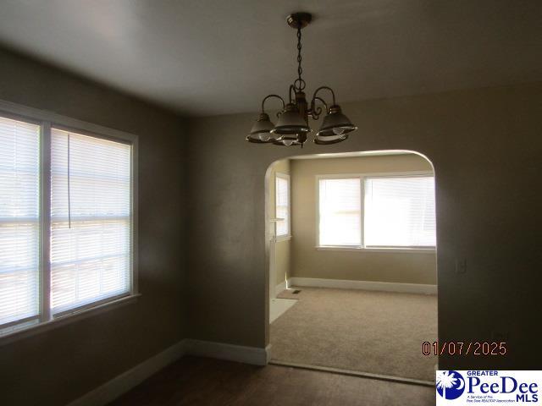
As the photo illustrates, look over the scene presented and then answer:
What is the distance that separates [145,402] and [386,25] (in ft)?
11.1

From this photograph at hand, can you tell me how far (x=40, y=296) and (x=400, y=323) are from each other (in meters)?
4.30

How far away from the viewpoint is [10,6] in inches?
73.4

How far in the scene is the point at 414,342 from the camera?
14.2 ft

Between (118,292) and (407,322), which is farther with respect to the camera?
(407,322)

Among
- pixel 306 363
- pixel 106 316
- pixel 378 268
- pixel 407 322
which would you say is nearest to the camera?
pixel 106 316

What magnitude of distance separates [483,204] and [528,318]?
1014 mm

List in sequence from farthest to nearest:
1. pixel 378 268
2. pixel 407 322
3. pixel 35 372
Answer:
pixel 378 268, pixel 407 322, pixel 35 372

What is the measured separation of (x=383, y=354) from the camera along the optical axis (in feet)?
13.1

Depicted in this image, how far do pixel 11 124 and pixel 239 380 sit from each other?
2864 mm

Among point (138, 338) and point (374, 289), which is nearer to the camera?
point (138, 338)

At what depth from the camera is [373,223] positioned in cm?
694

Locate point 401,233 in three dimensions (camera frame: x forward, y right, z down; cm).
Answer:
(677, 244, 58)

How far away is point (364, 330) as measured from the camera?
4754 millimetres

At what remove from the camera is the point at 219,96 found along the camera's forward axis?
11.1ft

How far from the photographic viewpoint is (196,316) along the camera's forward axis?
4160 mm

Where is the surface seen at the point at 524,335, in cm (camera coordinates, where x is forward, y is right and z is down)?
(305, 213, 112)

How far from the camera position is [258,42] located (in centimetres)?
229

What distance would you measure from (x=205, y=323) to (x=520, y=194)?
3.37 metres

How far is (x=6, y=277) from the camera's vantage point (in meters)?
2.39

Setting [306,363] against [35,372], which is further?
[306,363]

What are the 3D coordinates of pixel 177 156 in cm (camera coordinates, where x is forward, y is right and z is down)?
(408, -105, -53)

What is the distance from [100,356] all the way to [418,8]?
134 inches
